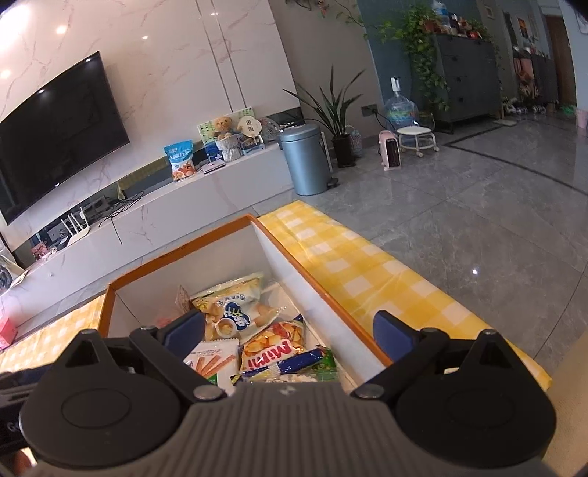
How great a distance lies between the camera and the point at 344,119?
5.659ft

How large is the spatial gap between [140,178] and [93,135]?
0.454 meters

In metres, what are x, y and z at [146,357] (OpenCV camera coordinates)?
(-0.042, 0.032, 0.068)

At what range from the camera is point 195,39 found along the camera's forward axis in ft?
4.358

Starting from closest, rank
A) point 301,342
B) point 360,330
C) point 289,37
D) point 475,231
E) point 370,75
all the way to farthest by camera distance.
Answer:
point 360,330, point 301,342, point 475,231, point 289,37, point 370,75

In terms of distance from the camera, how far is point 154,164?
1600 millimetres

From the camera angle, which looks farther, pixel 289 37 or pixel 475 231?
pixel 289 37

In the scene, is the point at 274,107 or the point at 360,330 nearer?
the point at 360,330

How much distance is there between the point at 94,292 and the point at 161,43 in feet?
5.375

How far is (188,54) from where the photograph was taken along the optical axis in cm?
136.2

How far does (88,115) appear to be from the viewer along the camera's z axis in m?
1.204

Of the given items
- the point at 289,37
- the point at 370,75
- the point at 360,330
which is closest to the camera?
the point at 360,330

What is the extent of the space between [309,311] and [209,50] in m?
1.847

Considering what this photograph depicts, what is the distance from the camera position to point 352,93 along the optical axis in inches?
74.23

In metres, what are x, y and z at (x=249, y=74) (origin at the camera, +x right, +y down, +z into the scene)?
(-0.276, -1.167, 1.568)

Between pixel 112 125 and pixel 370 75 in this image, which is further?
pixel 370 75

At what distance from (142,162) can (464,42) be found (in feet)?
9.730

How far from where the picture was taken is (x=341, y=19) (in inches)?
61.94

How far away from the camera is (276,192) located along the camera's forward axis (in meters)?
1.728

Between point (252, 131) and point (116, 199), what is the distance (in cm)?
103.2

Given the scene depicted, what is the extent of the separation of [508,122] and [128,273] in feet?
11.231

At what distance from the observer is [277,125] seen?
1.746 metres

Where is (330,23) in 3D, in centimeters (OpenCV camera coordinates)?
(30.5, -171.9, 156.9)
